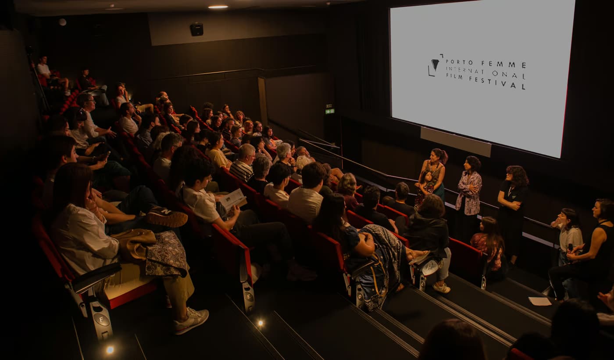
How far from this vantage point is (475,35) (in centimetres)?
641

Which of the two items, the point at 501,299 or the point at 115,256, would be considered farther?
the point at 501,299

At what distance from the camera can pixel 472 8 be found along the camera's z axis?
6.36m

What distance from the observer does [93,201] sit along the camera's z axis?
277 cm

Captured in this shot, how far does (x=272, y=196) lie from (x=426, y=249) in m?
1.37

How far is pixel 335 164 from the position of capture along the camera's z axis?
9.41 m

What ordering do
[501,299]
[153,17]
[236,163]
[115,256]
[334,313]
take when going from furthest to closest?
1. [153,17]
2. [236,163]
3. [501,299]
4. [334,313]
5. [115,256]

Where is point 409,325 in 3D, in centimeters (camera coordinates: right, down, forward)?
(75, 106, 319)

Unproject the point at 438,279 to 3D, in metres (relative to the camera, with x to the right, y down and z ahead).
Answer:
(1.14, 0.86, 3.76)

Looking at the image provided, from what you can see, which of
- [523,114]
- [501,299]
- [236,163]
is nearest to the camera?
[501,299]

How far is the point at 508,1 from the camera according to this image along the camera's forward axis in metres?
5.78

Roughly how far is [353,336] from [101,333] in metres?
1.56

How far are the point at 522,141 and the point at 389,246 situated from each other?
3.78 m

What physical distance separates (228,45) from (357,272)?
30.7ft

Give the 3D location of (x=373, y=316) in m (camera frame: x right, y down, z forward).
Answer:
(0.49, 0.99, 3.16)

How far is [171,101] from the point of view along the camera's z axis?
10.5 metres

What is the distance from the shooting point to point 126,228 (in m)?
2.97

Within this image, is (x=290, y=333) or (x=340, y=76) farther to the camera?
(x=340, y=76)

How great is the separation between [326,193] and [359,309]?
34.6 inches

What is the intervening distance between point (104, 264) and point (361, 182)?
612cm

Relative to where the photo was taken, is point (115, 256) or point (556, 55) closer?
point (115, 256)

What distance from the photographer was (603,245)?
383 centimetres

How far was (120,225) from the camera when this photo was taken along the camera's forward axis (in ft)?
9.71
